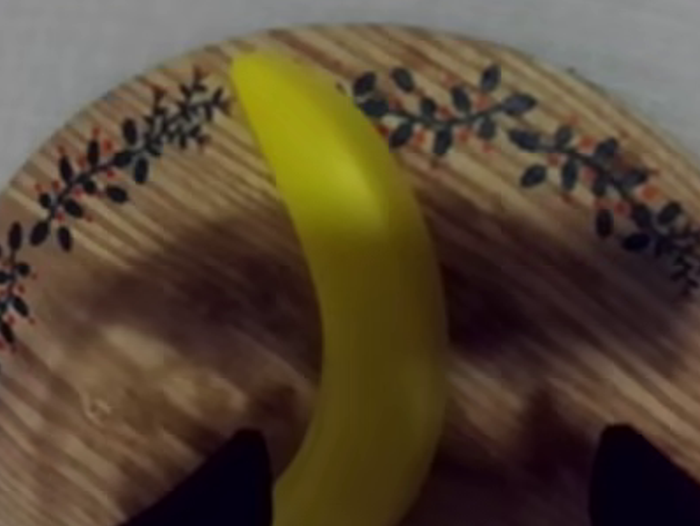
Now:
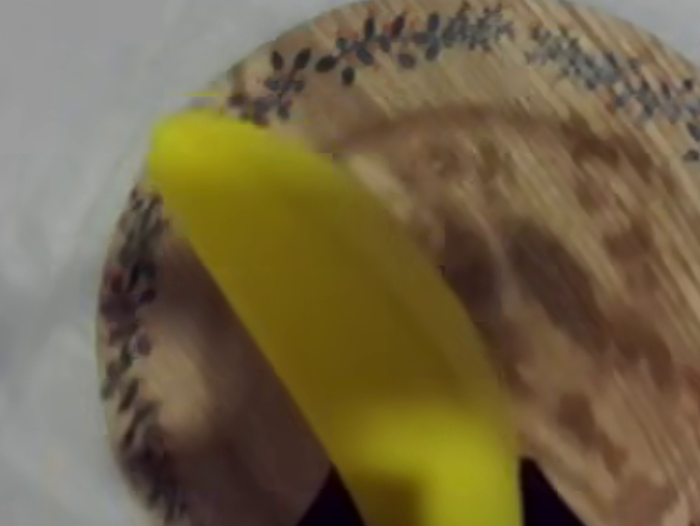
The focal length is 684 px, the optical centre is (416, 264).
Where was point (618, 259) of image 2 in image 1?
[480, 354]
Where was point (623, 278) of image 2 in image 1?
[492, 376]
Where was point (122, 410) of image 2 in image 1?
out of view
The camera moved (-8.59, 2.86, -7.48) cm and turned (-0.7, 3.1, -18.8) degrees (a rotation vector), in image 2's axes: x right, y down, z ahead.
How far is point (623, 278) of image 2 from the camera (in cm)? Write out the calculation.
In image 1: (492, 376)
Lens distortion: too large to triangulate
Depth ≈ 27.5 cm
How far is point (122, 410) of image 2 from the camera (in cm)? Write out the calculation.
In image 1: out of view, so can't triangulate
Depth ≈ 30.1 cm
